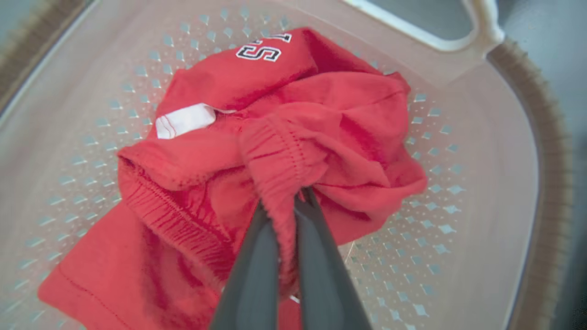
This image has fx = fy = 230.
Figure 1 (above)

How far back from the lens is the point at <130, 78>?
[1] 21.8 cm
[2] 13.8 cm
[2]
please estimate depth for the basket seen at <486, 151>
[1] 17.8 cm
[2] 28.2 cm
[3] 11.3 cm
[3]
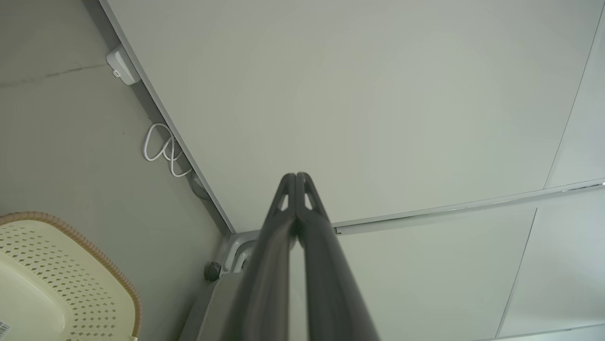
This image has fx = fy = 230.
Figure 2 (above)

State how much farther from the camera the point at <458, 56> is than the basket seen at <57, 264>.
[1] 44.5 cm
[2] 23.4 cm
[2]
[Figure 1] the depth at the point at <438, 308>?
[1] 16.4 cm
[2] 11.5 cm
[2]
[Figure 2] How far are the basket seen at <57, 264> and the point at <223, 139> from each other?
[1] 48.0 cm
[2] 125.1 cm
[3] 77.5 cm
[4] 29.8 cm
[1]
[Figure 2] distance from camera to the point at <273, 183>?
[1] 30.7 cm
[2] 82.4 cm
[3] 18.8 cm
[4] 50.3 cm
[2]
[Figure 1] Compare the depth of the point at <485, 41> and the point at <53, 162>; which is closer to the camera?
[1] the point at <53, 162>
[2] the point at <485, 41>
[2]
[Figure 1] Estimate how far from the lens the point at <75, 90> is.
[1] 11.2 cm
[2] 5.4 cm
[1]
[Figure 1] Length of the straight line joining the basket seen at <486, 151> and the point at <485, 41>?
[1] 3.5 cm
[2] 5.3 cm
[2]
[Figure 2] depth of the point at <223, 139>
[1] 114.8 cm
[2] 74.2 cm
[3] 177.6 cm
[2]
